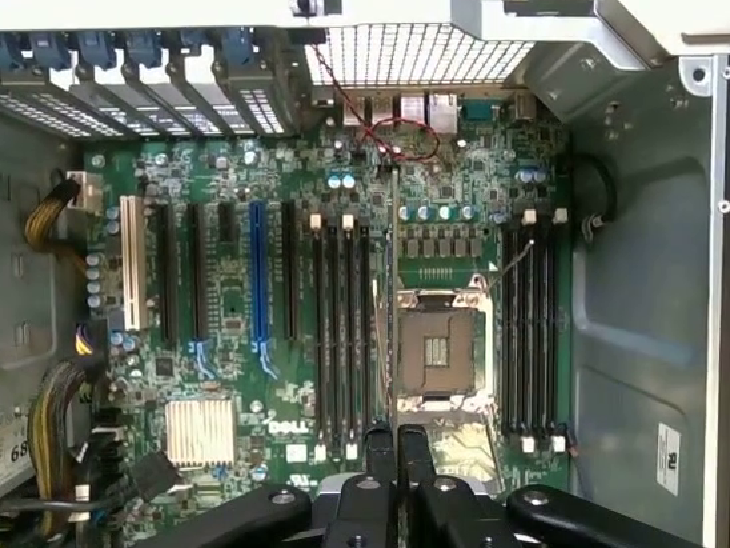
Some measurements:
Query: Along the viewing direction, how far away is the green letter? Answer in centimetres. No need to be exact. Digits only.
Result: Not in frame
Query: Where in the image do you see the CPU socket, and how far from the camera (in centimetres)?
Result: (438, 354), 35 cm
Query: Judging from the image, how far is the surface at (713, 94) from the surface at (187, 142)? Answer in centimetres. No need to be exact. Digits only.
Result: 29
Query: The surface at (410, 488) is how far from the camera? Answer in centimetres. No need to be exact. Digits only.
Result: 12
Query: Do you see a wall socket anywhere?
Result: Nope
